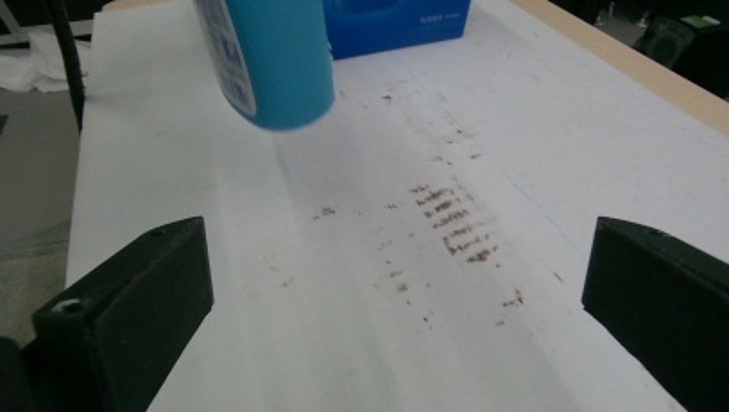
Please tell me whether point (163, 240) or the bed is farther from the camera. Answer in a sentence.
I don't see a bed.
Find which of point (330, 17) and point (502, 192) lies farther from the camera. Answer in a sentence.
Point (330, 17) is further.
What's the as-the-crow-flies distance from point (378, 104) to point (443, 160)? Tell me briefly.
Close to 88mm.
